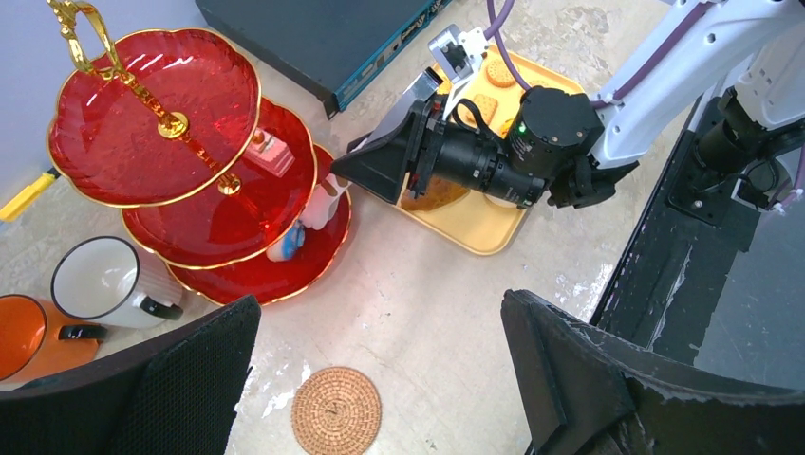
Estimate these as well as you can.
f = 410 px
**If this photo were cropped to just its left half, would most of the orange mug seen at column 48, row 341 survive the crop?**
Yes

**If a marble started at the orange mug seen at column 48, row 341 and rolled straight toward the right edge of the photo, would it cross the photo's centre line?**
Yes

